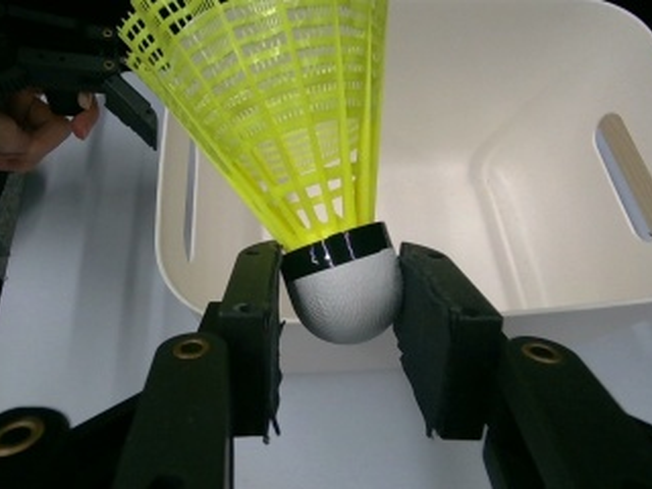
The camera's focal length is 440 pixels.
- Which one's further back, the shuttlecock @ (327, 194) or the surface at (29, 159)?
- The surface at (29, 159).
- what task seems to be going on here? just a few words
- moving a shuttlecock with a gripper at a bin
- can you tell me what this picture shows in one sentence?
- a black two-jaw gripper holds a neon yellow shuttlecock by its white base in front of an off-white bin with handle slots, with part of a hand and another black device at the left edge.
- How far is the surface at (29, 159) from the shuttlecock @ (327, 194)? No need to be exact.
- About 27 centimeters.
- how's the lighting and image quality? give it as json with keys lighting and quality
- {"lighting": "fairly even indoor light, with dark areas at the top corners", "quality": "a bit soft and low-res, but the main objects are clear"}
